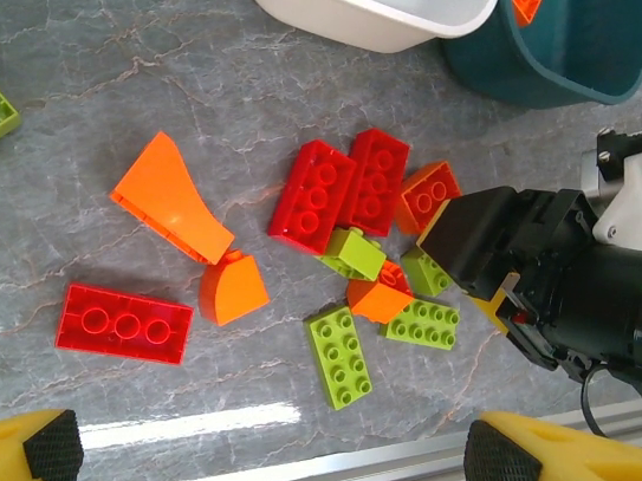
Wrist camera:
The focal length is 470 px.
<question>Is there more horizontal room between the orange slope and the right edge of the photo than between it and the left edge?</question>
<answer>Yes</answer>
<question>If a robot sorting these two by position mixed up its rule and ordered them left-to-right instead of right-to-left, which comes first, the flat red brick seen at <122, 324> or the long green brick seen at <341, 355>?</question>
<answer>The flat red brick</answer>
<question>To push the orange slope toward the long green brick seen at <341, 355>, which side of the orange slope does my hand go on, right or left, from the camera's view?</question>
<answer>Left</answer>
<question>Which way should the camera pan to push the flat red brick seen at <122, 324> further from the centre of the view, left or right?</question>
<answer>Right</answer>
